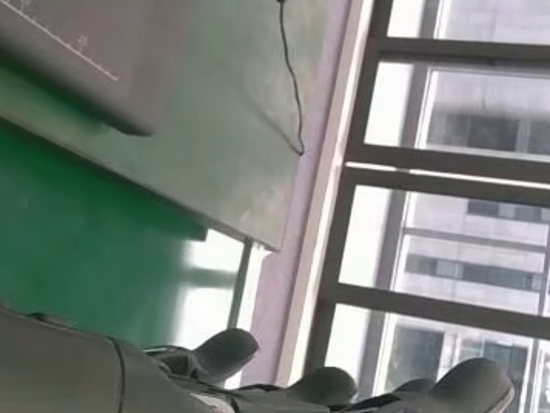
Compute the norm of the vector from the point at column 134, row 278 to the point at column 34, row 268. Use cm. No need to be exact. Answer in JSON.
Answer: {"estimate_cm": 12}
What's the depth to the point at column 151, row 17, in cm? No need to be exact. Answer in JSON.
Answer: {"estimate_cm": 46}
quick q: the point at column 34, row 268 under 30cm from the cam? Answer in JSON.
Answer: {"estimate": false}
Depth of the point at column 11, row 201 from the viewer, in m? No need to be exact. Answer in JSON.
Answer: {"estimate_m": 0.45}
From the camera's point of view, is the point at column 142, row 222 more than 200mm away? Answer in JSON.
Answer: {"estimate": true}
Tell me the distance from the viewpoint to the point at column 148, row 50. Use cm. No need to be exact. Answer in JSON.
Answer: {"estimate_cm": 46}
